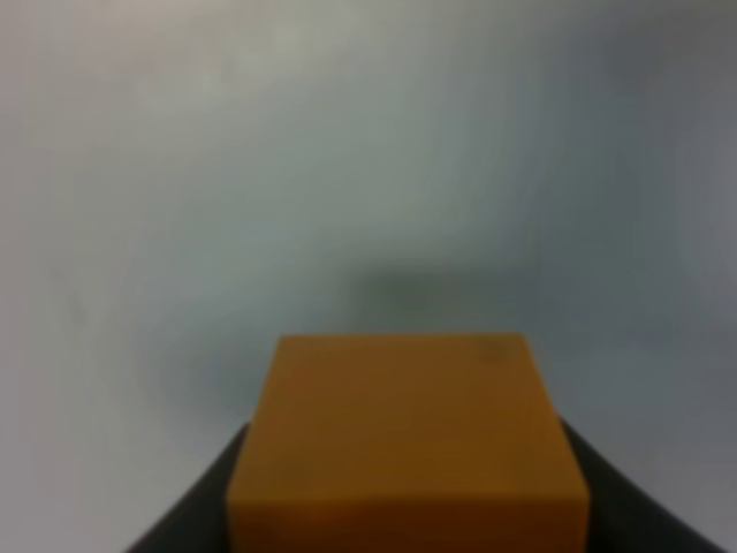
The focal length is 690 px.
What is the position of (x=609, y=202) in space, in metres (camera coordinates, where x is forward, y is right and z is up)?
(0.151, 0.053, 0.017)

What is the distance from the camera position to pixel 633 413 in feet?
0.56

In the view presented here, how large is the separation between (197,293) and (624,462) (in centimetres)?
11.4

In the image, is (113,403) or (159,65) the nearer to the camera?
(159,65)

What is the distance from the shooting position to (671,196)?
150mm

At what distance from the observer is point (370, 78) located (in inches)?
5.54

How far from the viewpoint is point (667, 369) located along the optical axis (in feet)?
0.55

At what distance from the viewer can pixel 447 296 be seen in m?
0.16

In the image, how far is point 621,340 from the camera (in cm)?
16.3

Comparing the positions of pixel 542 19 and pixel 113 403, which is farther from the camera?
pixel 113 403

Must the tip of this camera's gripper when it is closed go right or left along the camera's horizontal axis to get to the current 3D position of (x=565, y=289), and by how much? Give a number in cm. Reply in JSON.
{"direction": "right", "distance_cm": 4.1}

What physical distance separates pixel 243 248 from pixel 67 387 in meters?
0.06

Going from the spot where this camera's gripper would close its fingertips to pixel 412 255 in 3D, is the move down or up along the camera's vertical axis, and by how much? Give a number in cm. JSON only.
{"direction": "up", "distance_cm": 3.6}

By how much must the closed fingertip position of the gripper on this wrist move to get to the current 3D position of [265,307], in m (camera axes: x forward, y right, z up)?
(0.040, -0.028, 0.025)

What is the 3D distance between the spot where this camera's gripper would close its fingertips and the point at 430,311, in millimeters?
48

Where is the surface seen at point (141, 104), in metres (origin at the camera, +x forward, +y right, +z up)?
(0.143, -0.046, 0.036)

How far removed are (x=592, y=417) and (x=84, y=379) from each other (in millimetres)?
123

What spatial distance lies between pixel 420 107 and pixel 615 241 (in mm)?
53

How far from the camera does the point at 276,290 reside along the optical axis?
158 mm

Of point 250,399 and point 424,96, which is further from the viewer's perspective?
point 250,399

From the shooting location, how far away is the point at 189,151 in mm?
146

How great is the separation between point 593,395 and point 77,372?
0.12m

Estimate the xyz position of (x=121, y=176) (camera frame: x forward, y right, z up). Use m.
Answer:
(0.148, -0.052, 0.022)

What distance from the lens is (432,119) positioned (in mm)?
144
